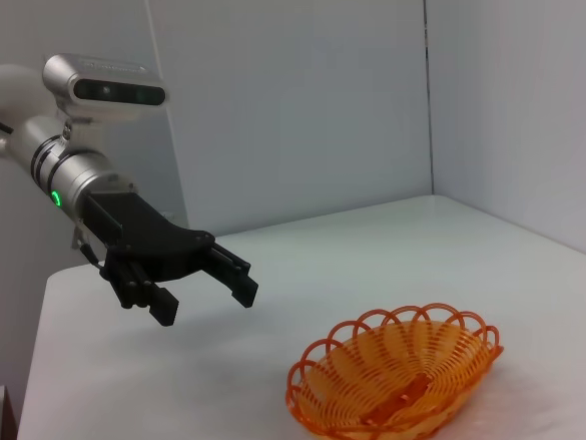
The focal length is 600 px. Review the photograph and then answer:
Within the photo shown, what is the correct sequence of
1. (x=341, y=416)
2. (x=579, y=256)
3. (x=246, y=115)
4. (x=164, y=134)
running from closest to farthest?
(x=341, y=416) < (x=579, y=256) < (x=246, y=115) < (x=164, y=134)

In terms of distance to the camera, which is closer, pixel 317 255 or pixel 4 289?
pixel 317 255

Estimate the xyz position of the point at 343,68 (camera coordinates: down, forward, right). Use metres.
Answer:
(-0.228, 0.913, 0.076)

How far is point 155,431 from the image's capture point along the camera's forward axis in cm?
46.6

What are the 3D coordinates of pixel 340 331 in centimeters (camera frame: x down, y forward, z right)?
(10.6, 57.9, 4.5)

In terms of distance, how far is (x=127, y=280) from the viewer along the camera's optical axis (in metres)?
0.43

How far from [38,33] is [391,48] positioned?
1.812 ft

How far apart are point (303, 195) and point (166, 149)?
26.8 cm

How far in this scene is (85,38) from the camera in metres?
0.98

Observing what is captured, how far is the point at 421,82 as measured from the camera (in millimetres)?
953

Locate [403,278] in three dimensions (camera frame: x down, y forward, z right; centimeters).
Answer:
(6.5, 68.1, 12.4)

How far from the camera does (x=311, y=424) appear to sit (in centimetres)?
40.8

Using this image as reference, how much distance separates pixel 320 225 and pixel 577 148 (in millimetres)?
375

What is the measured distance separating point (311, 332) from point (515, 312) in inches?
7.67

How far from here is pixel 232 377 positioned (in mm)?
526

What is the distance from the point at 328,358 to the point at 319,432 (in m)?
0.10

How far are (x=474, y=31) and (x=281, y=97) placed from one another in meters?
0.28

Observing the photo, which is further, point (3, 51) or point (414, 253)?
point (3, 51)

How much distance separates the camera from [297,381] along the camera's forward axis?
504 mm

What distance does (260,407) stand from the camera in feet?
1.57

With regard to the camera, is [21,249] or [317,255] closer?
[317,255]

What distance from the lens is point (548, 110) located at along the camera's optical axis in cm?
67.8

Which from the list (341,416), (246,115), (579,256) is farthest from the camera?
(246,115)
